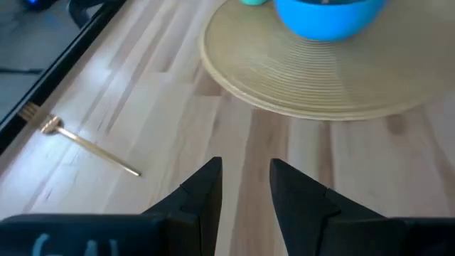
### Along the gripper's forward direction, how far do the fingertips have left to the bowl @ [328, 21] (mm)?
212mm

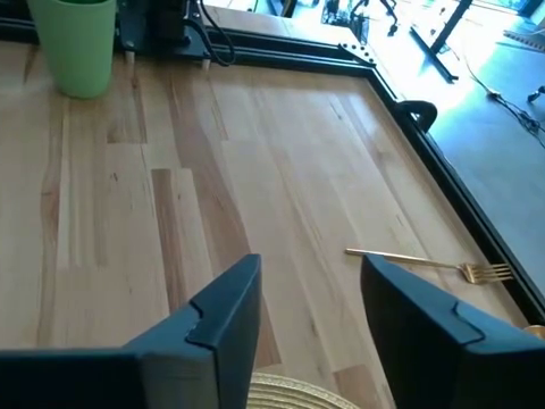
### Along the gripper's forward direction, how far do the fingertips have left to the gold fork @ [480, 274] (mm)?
309mm

